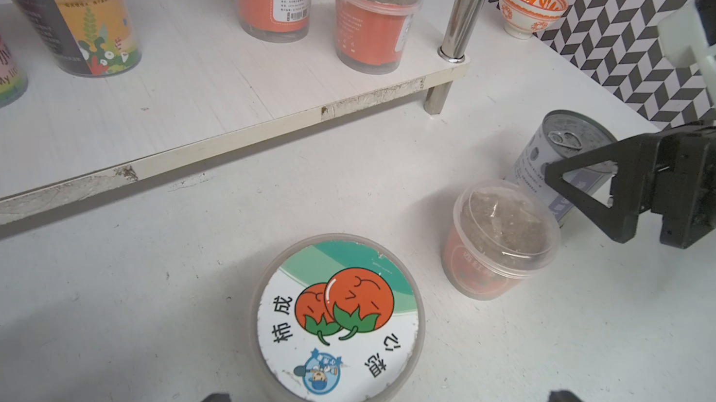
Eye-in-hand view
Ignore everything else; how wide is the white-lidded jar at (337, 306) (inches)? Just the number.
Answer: 3.3
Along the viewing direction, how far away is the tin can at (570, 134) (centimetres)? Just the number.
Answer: 28.5
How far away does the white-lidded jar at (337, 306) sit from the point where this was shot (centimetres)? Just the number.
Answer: 15.6
